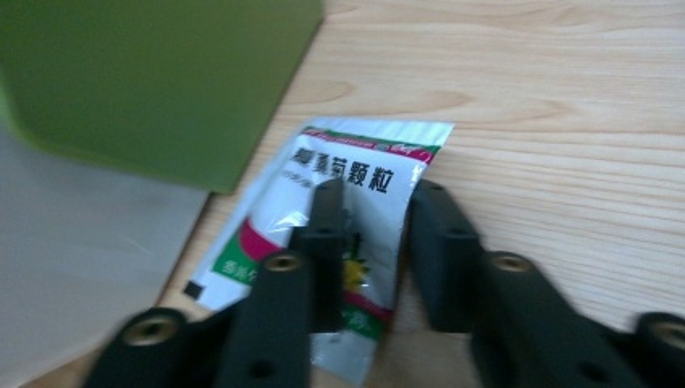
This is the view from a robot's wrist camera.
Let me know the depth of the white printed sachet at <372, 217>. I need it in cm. Its depth is about 9.2 cm.
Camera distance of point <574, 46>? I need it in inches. Its depth is about 5.9 in.
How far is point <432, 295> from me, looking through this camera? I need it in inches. 3.1 in.
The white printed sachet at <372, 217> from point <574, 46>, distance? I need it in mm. Best guess: 129 mm.
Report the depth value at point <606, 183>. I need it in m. The camera is 0.115 m from point <606, 183>.
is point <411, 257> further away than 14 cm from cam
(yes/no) no
